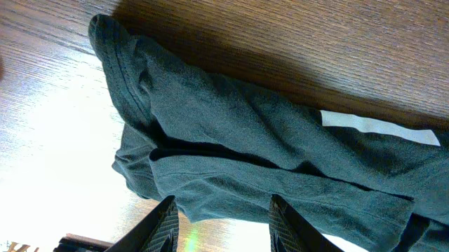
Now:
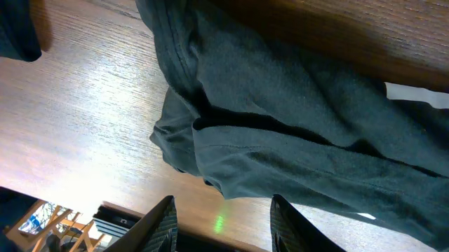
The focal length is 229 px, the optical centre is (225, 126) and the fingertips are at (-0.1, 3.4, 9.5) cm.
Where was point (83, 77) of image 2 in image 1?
[39, 109]
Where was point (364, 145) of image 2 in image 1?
[308, 167]
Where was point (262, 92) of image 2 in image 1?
[211, 124]
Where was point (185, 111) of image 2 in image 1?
[143, 141]
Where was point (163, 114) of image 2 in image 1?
[123, 144]
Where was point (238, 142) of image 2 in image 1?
[195, 169]
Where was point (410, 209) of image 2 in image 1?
[352, 221]
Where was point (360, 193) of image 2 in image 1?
[309, 210]
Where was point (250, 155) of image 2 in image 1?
[209, 180]
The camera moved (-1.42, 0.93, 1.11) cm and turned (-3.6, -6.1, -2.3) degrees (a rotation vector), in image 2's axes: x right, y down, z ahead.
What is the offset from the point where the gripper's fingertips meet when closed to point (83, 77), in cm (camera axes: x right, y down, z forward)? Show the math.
In image 1: (39, 109)
Lens distortion: small
Corrected for the turn = (39, 109) rotated by (3.6, 6.1, 2.3) degrees = (76, 90)
Disparity in y = 90 - 77 = 13 px
Pixels from centre = 90 - 126 = -36 px
Depth = (focal length × move down - pixels from centre × move ahead) / disparity = (229 × 0.93 - (-36) × 1.11) / 13 = (212.97 - (-39.96)) / 13 = 252.93 / 13 = 19.5 cm
Right of the camera ≈ -12.2 cm
Down from the camera ≈ -4.3 cm
Offset = (right, down, depth) - fingertips = (-12.2, -4.3, 19.5) - (-0.1, 3.4, 9.5) = (-12.1, -7.7, 10.0) cm
Is that point where the fingertips would close? no
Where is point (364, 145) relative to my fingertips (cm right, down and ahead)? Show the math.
In image 1: (308, 167)
Lens distortion: small
Corrected for the turn = (308, 167) rotated by (3.6, 6.1, 2.3) degrees = (334, 158)
Disparity in x = 334 - 364 = -30 px
Pixels from centre = 334 - 225 = 109 px
Depth = (focal length × move right - pixels from centre × move ahead) / disparity = (229 × (-1.42) - 109 × 1.11) / (-30) = (-325.18 - 120.99) / (-30) = -446.17 / (-30) = 14.9 cm
Right of the camera ≈ 9.2 cm
Down from the camera ≈ 1.3 cm
Offset = (right, down, depth) - fingertips = (9.2, 1.3, 14.9) - (-0.1, 3.4, 9.5) = (9.3, -2.1, 5.4) cm
Is that point where the fingertips would close? no
